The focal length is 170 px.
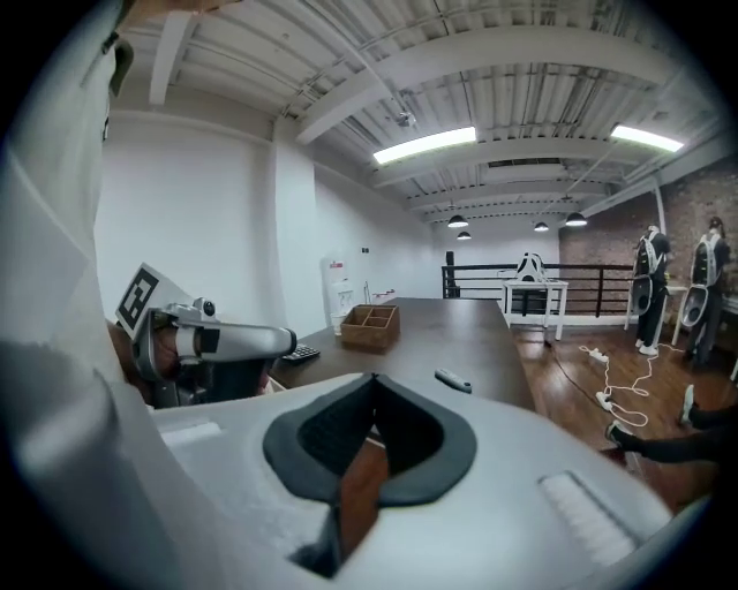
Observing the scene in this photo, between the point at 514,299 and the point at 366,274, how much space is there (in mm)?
2574

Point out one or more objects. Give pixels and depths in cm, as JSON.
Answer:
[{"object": "knife", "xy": [452, 382], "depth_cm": 35.0}]

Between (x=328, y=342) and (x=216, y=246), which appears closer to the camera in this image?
(x=328, y=342)

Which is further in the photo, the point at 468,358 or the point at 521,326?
the point at 521,326

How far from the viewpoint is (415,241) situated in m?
4.792

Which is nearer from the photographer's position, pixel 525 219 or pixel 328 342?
pixel 328 342

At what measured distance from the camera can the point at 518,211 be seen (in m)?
3.748

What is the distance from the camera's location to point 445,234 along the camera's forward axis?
525.5cm

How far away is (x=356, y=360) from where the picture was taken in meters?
0.504

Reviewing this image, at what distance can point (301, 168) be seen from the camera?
166.7cm

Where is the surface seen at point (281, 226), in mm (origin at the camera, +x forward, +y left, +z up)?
(1568, 883, 642)

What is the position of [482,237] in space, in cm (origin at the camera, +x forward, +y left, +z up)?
(460.0, -335.9, 159.2)

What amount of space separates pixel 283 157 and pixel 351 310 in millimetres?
1887

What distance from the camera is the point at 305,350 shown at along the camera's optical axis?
0.540 m

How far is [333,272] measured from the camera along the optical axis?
222.4 cm

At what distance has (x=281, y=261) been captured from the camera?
5.230 feet

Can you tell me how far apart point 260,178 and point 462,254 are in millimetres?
5417

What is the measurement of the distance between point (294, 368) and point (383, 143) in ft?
9.853
